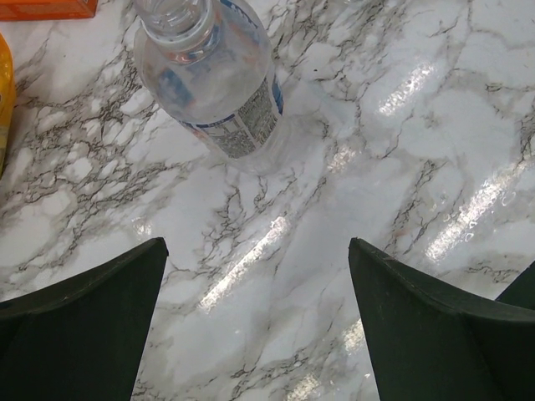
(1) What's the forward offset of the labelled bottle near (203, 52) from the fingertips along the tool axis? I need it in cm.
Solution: 6.1 cm.
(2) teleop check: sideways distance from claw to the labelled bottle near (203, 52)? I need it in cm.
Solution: 2.2 cm left.
